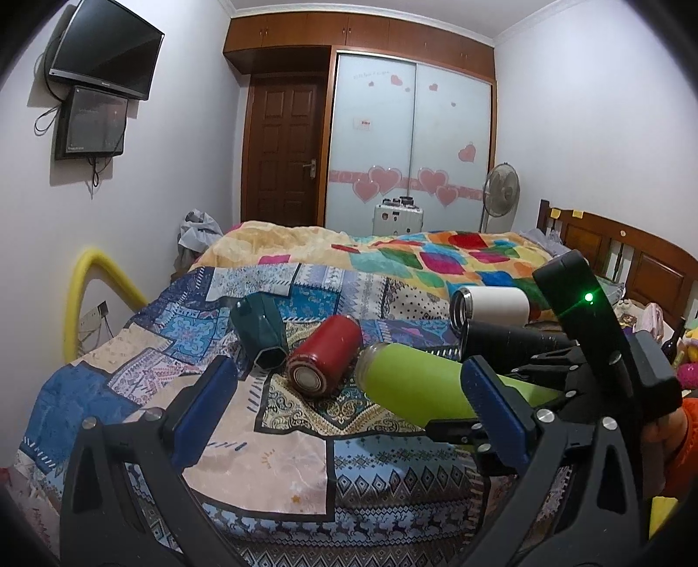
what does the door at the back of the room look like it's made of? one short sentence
It looks like it's made of dark brown wood.

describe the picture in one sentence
A bedroom seen from a gripper camera, with several cups or bottles lying on a patchwork-patterned bedspread, another colorful bed cover behind, and a wardrobe with heart designs at the back.

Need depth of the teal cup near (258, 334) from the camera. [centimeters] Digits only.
31.2

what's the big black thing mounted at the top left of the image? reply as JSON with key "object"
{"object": "flat-screen TV"}

